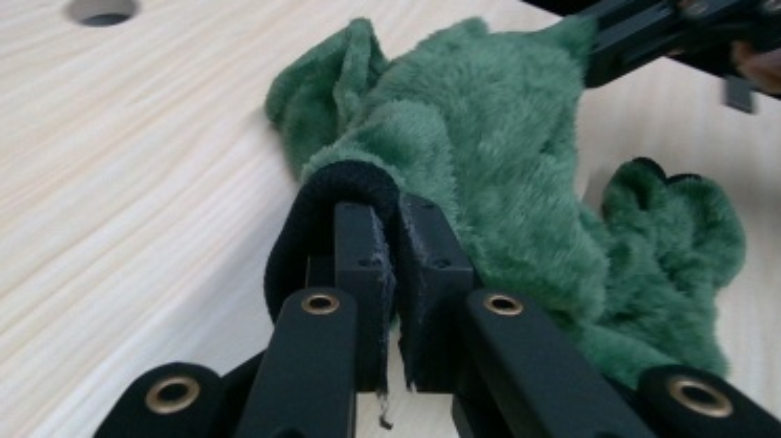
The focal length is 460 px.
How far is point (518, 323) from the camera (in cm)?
6.7
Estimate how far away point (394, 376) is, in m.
0.19
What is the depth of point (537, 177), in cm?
15.5
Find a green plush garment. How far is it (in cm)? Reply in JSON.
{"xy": [453, 114], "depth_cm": 14.7}
